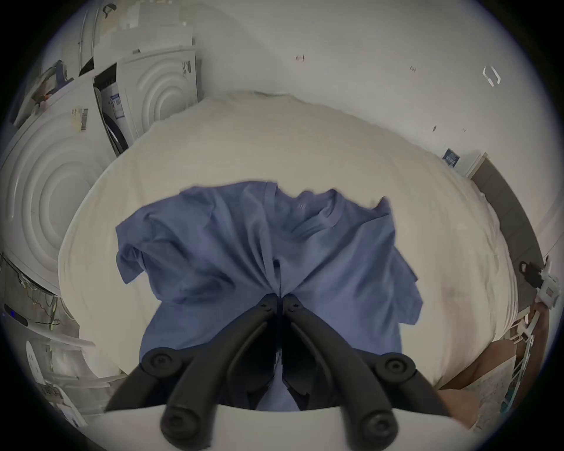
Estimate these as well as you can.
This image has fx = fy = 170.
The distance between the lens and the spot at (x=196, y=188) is 24 cm.
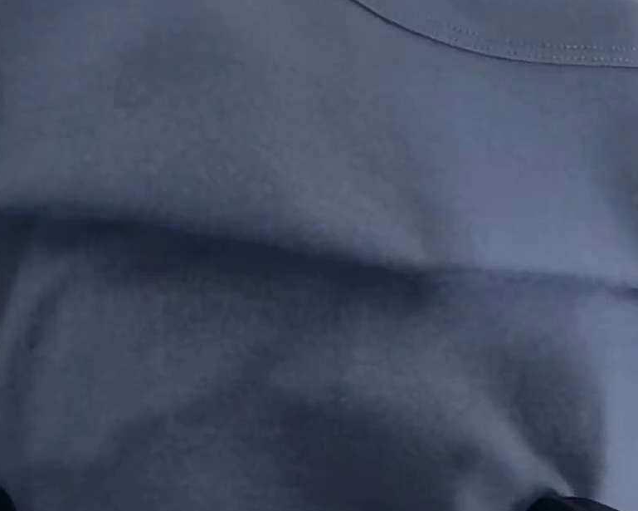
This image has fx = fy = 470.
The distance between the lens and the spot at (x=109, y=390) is 9 cm.
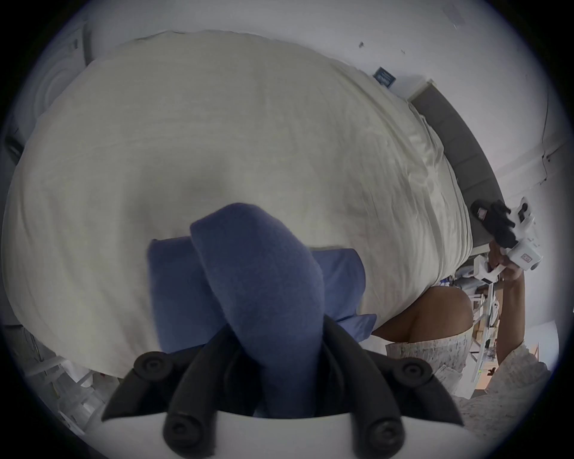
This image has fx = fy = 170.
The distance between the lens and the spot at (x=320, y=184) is 25 cm.
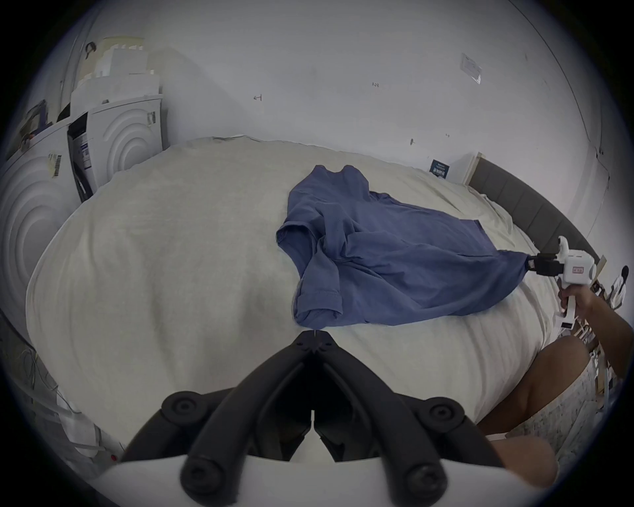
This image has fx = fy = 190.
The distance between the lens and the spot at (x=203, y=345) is 15 cm.
